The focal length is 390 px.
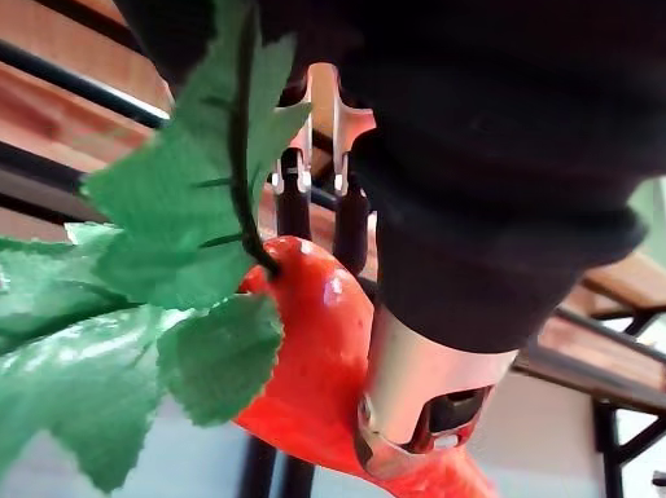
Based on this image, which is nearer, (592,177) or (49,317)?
(592,177)

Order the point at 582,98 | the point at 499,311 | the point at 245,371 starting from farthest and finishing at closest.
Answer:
the point at 245,371 → the point at 499,311 → the point at 582,98

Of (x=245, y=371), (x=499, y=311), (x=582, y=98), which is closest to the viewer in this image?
(x=582, y=98)

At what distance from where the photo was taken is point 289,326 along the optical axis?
0.117 meters

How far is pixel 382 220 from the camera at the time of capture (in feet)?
0.225

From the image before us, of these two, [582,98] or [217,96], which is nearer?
[582,98]

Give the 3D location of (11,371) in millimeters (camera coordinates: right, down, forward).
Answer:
(-65, 25, 77)

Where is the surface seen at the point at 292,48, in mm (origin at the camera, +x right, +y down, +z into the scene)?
(-7, -35, 73)

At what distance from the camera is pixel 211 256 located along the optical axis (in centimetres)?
9.1

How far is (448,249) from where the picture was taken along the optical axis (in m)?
0.061

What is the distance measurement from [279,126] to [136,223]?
38 millimetres

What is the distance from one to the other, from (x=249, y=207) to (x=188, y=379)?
0.142 feet

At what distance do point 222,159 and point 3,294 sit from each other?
5.5 cm

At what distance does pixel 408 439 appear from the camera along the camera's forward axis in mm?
89

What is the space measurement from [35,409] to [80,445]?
0.45 inches

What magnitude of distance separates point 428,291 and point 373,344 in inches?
0.98

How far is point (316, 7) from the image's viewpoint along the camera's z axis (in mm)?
62

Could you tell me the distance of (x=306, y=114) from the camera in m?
0.111

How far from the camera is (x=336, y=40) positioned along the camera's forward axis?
6.6cm

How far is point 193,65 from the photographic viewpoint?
0.080 meters

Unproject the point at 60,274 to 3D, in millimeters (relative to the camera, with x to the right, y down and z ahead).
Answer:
(-62, 6, 89)

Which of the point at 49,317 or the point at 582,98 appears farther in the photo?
the point at 49,317
